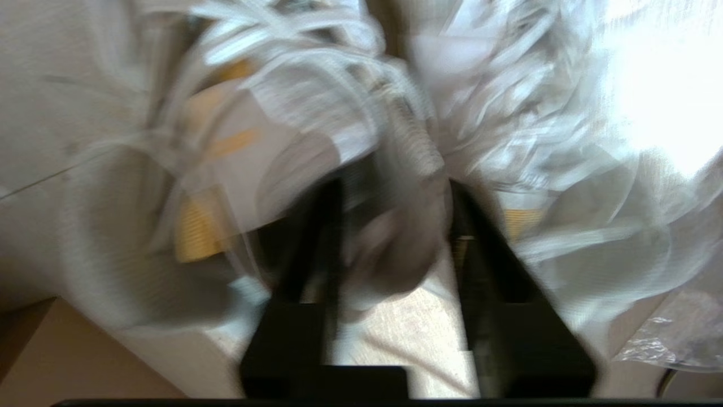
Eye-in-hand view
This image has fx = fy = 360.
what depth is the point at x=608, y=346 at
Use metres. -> The depth is 0.420 metres.
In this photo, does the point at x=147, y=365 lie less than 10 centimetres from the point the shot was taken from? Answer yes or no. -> no
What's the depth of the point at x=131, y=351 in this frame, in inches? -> It's about 11.3 inches away.
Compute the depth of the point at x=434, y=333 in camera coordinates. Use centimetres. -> The camera is 34.7 centimetres from the point at x=434, y=333.
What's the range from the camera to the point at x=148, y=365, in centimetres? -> Its depth is about 29.8 centimetres.
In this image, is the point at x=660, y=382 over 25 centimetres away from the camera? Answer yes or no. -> yes
